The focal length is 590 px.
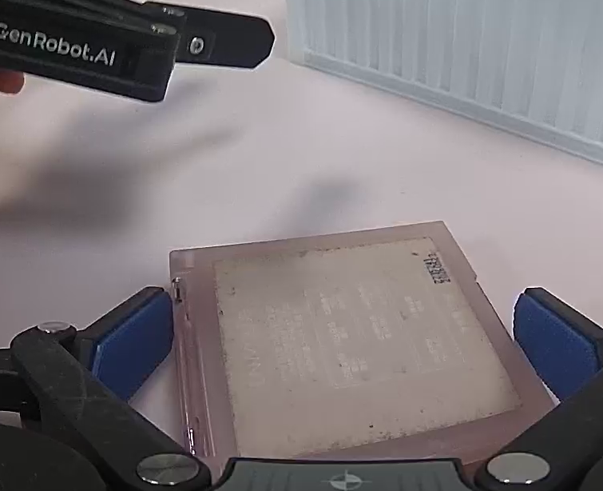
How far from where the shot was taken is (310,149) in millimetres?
239

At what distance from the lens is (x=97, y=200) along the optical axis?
223mm

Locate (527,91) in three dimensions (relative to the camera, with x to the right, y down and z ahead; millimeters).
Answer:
(90, -60, 220)

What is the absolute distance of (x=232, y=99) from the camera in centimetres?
27.2

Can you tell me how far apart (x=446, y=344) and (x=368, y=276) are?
0.029 metres

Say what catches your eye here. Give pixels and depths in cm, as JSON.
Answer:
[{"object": "pink flat case", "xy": [352, 339], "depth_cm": 14.1}, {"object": "white bin", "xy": [520, 35], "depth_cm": 20.8}]

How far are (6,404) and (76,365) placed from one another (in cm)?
1.6

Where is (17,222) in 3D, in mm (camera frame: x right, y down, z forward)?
(-111, -6, 215)

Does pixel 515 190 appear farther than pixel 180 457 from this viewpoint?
Yes

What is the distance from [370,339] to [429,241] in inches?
1.52

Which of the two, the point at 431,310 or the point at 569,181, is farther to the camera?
the point at 569,181

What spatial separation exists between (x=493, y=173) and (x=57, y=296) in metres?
0.164

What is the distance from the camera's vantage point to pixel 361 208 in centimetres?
21.2

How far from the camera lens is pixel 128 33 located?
0.136 metres

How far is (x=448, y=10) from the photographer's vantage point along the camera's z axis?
8.71 inches

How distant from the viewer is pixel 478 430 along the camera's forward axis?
0.120 metres

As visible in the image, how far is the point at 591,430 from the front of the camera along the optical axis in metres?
0.065

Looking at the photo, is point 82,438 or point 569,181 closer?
point 82,438
